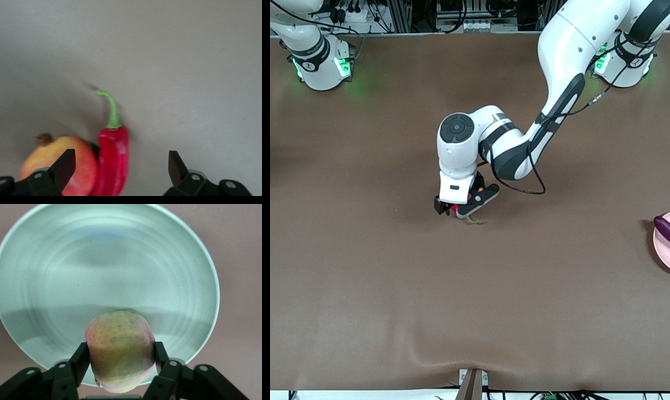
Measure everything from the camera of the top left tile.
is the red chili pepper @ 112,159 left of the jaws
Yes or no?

Yes.

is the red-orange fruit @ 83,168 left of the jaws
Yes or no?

Yes.

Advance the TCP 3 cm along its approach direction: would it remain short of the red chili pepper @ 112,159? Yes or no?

No.

